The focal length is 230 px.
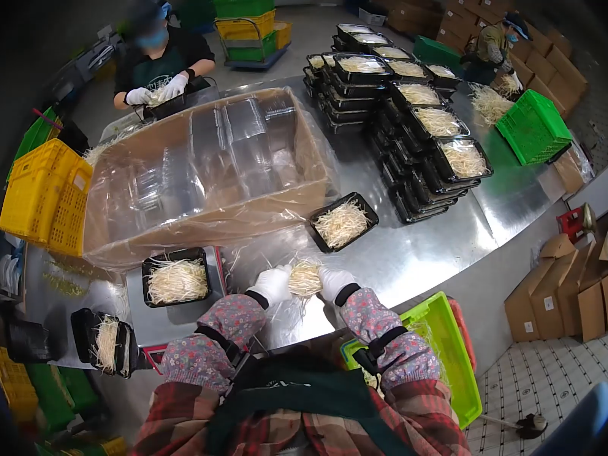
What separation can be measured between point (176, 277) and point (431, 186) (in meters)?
0.679

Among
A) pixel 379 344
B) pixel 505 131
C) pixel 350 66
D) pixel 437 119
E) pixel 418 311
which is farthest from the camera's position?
pixel 505 131

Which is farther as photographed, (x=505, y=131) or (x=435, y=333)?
(x=505, y=131)

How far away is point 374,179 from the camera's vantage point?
2.622ft

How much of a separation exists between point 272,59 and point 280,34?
39.7 cm

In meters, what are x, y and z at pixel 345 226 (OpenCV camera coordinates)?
(0.118, -0.004, 0.653)

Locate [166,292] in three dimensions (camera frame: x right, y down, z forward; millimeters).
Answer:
(-317, 149, 457)

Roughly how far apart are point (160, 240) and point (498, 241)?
1169 mm

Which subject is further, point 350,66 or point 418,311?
point 418,311

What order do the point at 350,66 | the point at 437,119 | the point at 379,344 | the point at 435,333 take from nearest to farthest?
the point at 379,344
the point at 437,119
the point at 350,66
the point at 435,333

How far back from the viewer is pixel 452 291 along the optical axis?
1.466m

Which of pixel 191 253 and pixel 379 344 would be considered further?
pixel 191 253

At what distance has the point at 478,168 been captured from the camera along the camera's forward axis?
0.454 m

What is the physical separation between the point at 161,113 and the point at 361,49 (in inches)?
32.47

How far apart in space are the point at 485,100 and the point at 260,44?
7.091 ft

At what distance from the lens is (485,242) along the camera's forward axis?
70.5 cm

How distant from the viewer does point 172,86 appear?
69.1 centimetres

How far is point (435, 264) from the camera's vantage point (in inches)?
26.16

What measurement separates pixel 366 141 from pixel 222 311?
30.48 inches

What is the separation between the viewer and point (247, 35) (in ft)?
5.909

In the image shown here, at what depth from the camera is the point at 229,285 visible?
25.54 inches

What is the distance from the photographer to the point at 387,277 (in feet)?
2.126

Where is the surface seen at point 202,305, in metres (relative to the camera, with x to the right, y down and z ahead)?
(-0.243, 0.185, 0.502)
